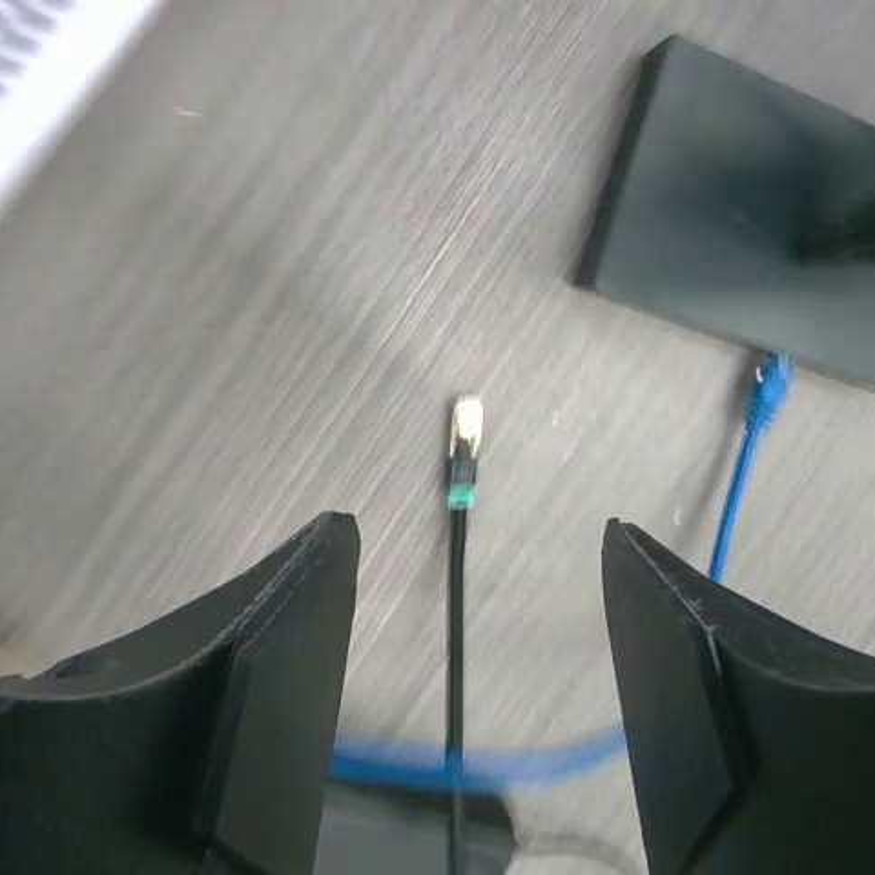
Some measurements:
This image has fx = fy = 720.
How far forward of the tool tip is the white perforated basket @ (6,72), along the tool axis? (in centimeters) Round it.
18cm
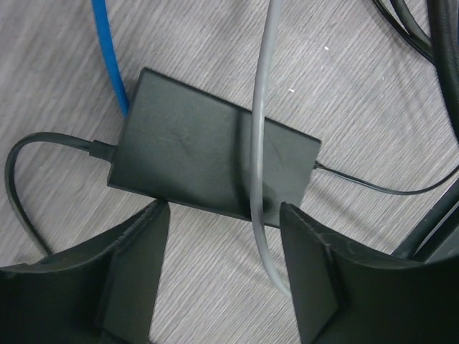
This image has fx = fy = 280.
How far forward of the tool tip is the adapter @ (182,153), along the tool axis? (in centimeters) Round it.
1cm
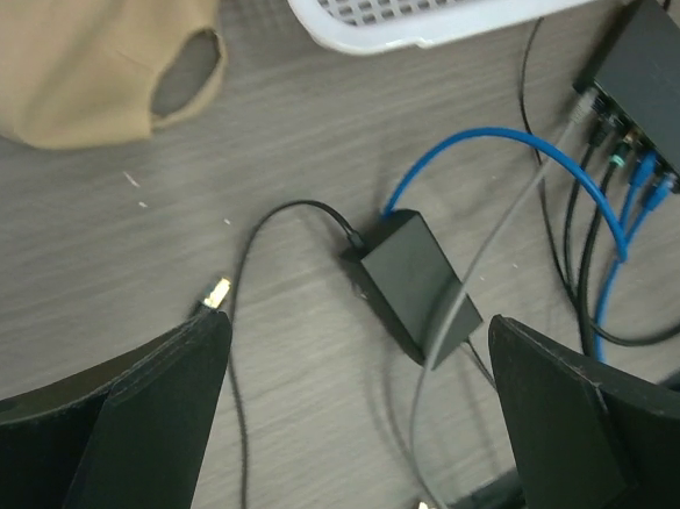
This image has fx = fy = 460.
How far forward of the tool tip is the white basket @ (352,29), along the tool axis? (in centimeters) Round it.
17cm
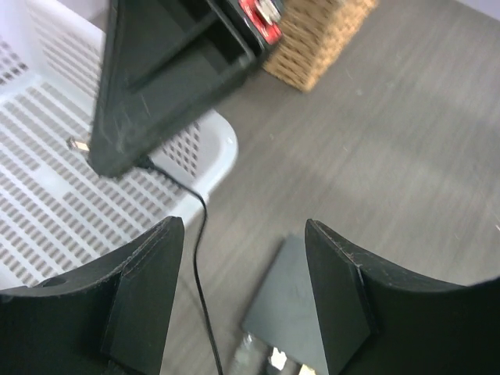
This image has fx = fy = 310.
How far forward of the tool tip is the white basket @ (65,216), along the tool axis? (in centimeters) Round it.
10cm
